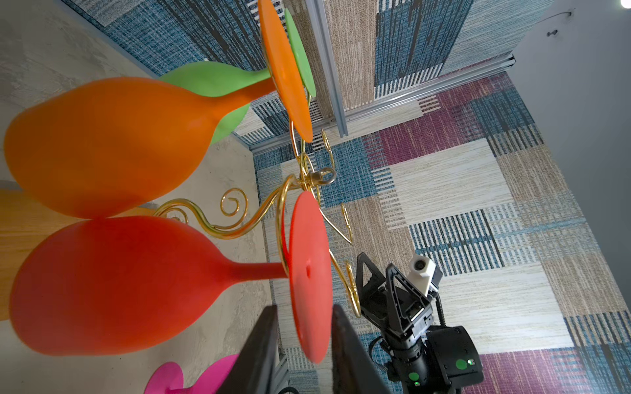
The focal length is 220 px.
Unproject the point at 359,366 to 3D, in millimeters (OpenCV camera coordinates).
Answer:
(17, 50, 68)

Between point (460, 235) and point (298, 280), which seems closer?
point (298, 280)

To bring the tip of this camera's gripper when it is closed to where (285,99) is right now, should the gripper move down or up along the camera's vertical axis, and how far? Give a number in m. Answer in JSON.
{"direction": "up", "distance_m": 0.094}

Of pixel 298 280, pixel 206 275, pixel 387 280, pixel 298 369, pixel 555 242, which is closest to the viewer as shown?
pixel 298 280

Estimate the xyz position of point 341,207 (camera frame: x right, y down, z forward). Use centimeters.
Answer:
(13.9, 5.9, 80.3)

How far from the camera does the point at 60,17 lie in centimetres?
33.8

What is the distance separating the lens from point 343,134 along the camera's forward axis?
808 millimetres

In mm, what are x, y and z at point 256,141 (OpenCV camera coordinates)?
(-188, -188, 901)

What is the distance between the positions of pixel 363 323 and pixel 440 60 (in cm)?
80.0

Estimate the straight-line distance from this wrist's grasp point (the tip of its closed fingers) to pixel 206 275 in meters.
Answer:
0.060

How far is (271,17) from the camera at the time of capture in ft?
0.377

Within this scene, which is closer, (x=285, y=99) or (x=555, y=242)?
(x=285, y=99)

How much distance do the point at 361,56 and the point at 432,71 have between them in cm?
28.1

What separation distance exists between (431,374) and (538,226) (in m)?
0.562

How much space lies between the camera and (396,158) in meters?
0.777

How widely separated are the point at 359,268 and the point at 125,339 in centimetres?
32.5

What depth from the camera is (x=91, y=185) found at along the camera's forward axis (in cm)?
13.2

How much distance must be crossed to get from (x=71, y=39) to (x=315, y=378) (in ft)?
3.186

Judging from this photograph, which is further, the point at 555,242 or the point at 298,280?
the point at 555,242

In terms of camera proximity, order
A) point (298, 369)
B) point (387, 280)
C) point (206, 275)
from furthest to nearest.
point (298, 369)
point (387, 280)
point (206, 275)

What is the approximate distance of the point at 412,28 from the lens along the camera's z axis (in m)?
0.544

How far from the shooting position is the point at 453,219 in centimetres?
68.8

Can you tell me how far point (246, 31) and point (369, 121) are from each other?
51.8cm

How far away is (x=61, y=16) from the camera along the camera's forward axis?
33.9 centimetres

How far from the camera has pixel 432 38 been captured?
1.918 ft

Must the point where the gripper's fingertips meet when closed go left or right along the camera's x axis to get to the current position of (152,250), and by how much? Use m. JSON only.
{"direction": "left", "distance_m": 0.082}

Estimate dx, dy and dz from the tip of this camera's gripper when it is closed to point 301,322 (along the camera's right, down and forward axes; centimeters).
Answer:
(0.0, -0.3, -0.9)
